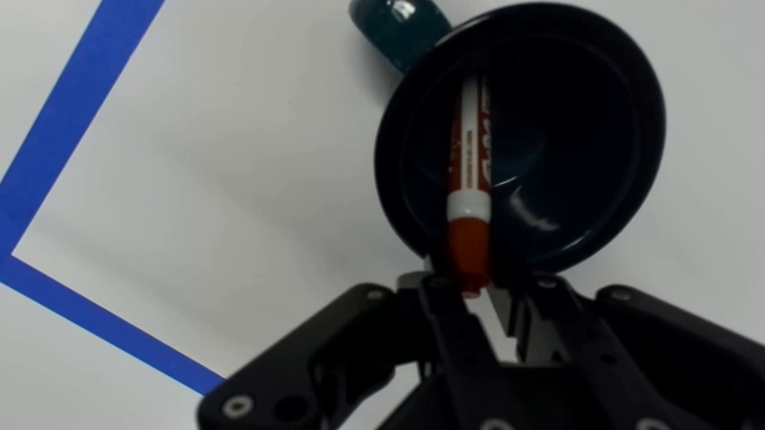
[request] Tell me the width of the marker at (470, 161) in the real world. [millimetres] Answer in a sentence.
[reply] Side to side, the width of the marker at (470, 161) is about 16 millimetres.
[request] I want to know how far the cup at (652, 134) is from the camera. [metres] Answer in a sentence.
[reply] From where the picture was taken, the cup at (652, 134) is about 0.161 metres away.
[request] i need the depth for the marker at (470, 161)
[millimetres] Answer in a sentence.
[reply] The z-distance from the camera to the marker at (470, 161) is 169 millimetres.
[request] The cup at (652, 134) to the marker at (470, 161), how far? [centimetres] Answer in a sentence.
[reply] Between the cup at (652, 134) and the marker at (470, 161), the distance is 6.7 centimetres.
